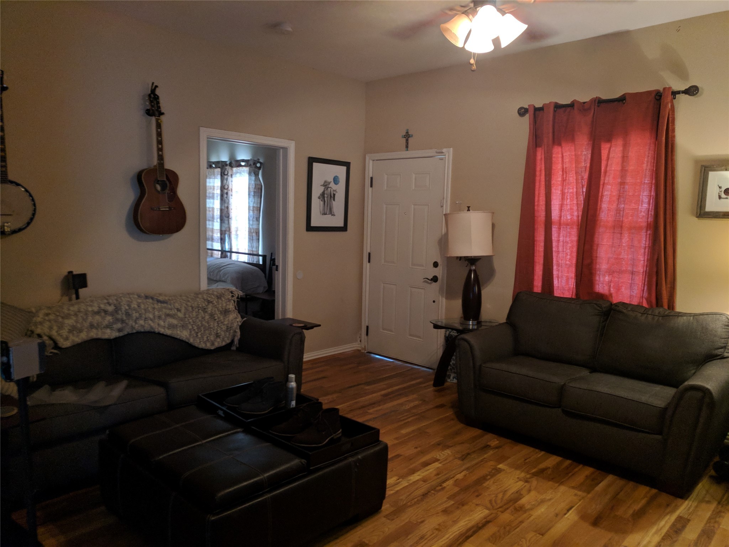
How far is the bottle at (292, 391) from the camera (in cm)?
308.7
